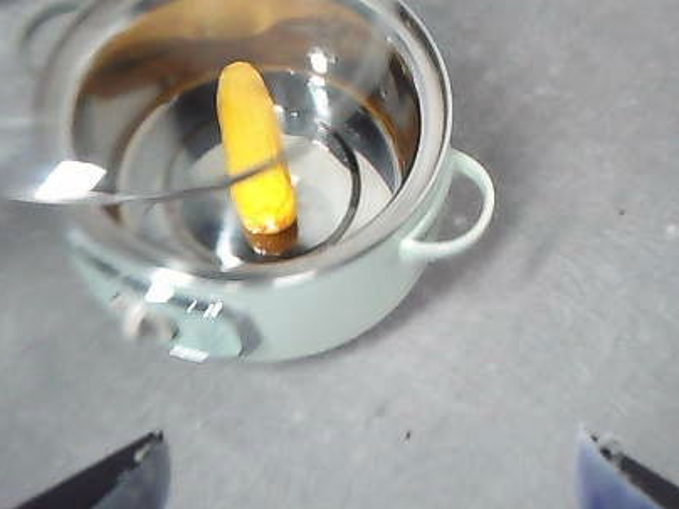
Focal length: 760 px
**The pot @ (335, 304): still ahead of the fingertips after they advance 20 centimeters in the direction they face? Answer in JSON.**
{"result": true}

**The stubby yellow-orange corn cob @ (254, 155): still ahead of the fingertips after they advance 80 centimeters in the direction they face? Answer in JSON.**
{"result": false}

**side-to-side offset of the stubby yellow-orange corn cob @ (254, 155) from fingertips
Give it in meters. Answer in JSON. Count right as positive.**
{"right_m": -0.078}

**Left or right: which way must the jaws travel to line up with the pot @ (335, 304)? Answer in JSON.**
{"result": "left"}

